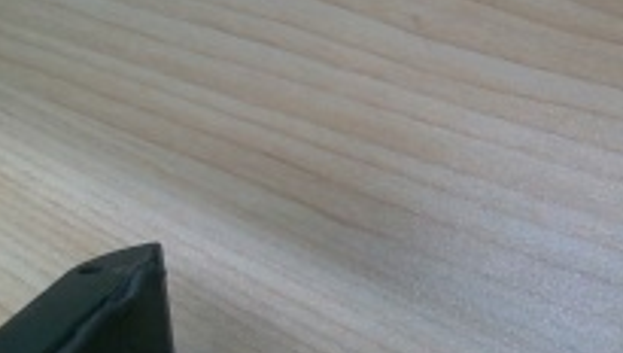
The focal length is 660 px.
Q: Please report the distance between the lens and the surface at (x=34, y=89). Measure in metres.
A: Approx. 0.137 metres.
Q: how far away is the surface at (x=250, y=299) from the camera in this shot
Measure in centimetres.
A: Approx. 10.8 centimetres.
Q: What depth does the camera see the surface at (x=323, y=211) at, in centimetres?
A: Approx. 11.6 centimetres.
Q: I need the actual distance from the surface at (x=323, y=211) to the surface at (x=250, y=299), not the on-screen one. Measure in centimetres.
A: Approx. 2.0 centimetres.
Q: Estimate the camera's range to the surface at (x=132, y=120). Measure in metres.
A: Approx. 0.131 metres.
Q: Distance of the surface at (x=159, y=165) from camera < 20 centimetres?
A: Yes.
